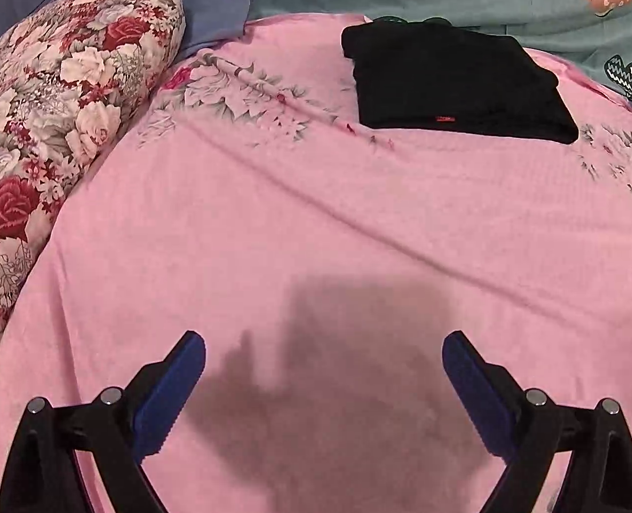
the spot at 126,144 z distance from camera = 28.5 centimetres
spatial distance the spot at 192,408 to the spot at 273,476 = 5.9 centimetres
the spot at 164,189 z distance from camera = 23.9 centimetres
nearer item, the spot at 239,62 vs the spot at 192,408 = The spot at 192,408
